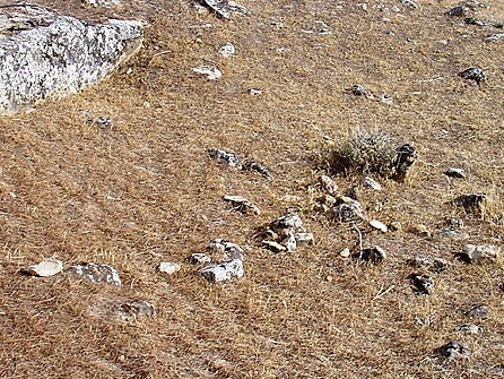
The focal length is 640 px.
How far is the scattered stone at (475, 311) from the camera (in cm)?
487.9
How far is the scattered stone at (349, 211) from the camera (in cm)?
602.7
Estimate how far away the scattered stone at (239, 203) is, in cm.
598.8
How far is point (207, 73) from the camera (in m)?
8.672
